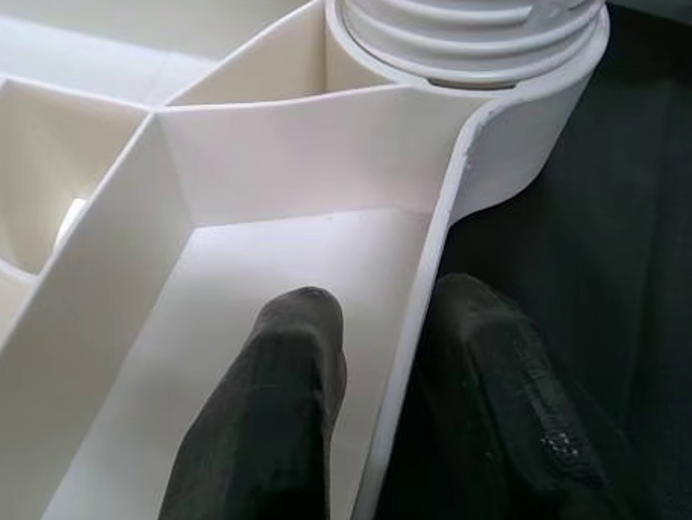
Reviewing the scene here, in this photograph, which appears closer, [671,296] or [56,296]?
[56,296]

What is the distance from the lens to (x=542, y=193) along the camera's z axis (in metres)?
0.174

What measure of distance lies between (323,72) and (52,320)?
89 millimetres

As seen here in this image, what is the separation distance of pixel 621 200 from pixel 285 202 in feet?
0.301

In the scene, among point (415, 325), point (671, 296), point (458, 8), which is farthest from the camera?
point (671, 296)

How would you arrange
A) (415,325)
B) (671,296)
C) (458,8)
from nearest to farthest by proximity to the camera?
1. (415,325)
2. (458,8)
3. (671,296)

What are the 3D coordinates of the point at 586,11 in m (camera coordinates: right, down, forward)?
(0.047, -0.049, 0.123)

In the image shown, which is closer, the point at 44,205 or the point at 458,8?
the point at 458,8

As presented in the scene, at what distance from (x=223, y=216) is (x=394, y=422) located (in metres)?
0.097

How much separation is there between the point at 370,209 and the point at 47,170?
8.4cm

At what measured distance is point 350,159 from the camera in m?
0.145

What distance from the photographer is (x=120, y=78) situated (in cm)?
19.9

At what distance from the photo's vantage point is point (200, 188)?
155mm

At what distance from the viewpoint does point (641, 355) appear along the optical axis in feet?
0.472

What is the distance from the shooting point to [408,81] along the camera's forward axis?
12.6 cm

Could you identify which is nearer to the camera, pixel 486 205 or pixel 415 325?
pixel 415 325

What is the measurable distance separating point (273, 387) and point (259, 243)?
9.5 centimetres

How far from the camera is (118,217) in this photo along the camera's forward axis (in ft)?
0.436

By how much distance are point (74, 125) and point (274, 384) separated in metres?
0.113

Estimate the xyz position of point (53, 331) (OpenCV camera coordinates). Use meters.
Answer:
(-0.056, 0.014, 0.116)

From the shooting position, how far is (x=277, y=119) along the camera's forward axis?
13.9cm

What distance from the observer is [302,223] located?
0.160 metres

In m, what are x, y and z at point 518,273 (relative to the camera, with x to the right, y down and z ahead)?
(0.044, 0.004, 0.160)
